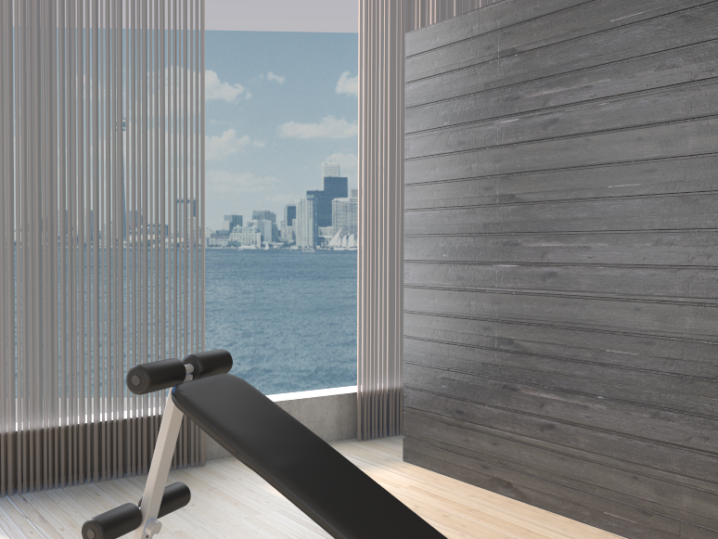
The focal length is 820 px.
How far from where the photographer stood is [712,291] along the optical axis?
2.81 metres

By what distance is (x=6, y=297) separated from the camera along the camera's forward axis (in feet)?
11.5

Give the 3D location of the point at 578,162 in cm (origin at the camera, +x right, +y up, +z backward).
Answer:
(86, 42, -325)

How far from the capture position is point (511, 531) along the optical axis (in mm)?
3149

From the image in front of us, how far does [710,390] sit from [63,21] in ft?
9.88

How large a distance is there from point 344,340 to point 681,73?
101ft

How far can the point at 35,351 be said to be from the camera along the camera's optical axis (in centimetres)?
354

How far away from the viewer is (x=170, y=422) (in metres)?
2.41

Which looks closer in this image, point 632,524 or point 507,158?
point 632,524

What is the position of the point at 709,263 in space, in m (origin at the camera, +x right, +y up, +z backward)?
(1.18, 0.02, -2.82)

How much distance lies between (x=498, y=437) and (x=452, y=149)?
132 centimetres

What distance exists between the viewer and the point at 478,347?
372cm

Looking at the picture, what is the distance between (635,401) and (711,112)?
1.05 m

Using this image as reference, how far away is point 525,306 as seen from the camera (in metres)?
3.48

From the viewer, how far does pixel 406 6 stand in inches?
185

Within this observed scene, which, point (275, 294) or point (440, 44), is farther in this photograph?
point (275, 294)

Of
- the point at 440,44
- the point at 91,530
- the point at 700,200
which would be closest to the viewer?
the point at 91,530

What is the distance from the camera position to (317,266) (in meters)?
33.3

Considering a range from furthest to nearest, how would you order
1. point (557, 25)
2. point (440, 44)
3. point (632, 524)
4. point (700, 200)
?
point (440, 44) > point (557, 25) > point (632, 524) > point (700, 200)

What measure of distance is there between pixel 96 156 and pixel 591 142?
6.99 ft

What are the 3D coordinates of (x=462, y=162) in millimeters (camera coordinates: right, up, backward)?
(472, 488, -3786)

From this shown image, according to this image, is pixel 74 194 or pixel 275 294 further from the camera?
pixel 275 294

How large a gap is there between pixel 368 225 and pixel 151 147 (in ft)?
4.31
